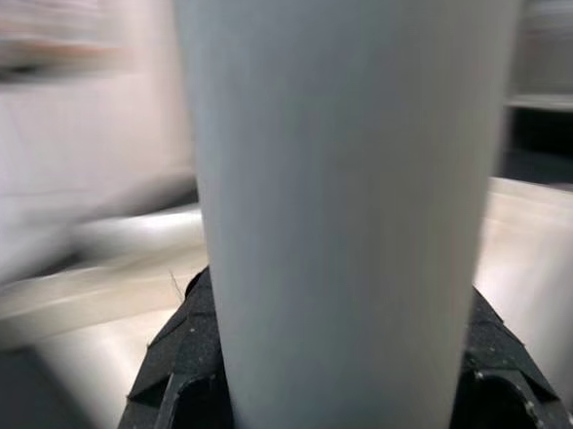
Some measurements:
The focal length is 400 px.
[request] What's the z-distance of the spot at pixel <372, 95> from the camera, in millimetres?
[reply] roughly 47 mm
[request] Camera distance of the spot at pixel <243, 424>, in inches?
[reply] roughly 2.4 in
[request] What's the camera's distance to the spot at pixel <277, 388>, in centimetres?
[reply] roughly 5.6 cm
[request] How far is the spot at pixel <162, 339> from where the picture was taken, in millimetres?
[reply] roughly 68 mm
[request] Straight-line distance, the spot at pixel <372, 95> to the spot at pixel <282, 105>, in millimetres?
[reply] roughly 11 mm
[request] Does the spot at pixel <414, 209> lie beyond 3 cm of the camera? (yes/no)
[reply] yes
